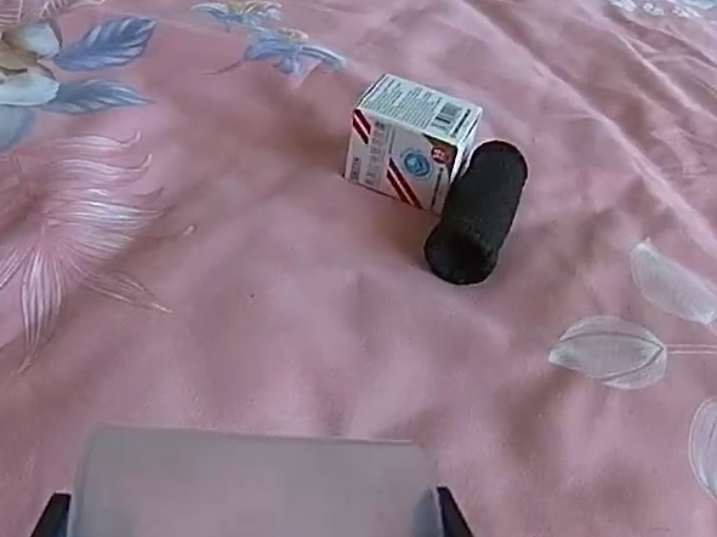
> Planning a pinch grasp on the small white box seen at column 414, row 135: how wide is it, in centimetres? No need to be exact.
6
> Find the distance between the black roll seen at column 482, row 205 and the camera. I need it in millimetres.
323
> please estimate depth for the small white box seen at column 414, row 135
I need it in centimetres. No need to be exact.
34
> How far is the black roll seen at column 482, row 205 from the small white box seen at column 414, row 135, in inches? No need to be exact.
2
